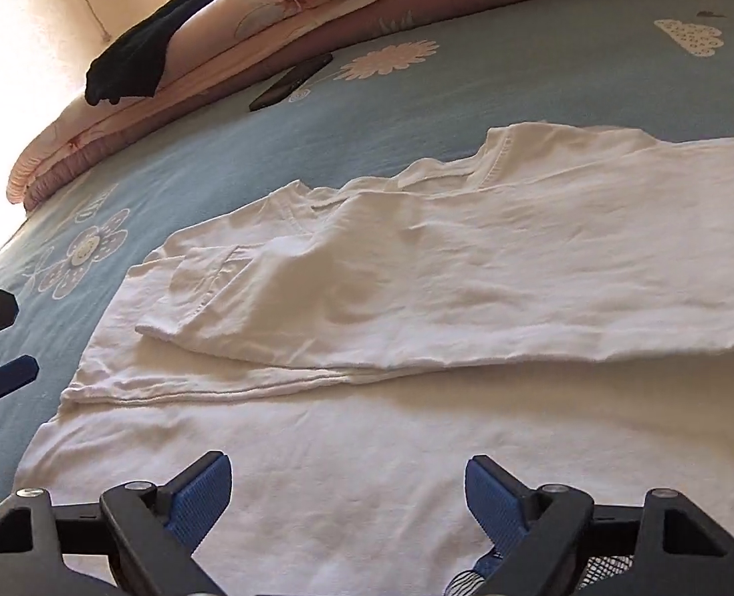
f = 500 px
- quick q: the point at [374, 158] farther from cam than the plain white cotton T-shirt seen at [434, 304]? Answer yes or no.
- yes
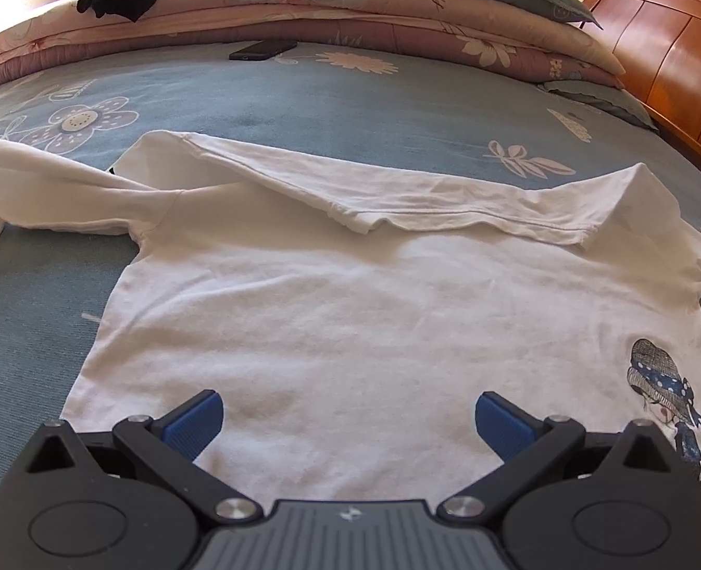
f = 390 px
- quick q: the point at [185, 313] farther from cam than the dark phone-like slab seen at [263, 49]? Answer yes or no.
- no
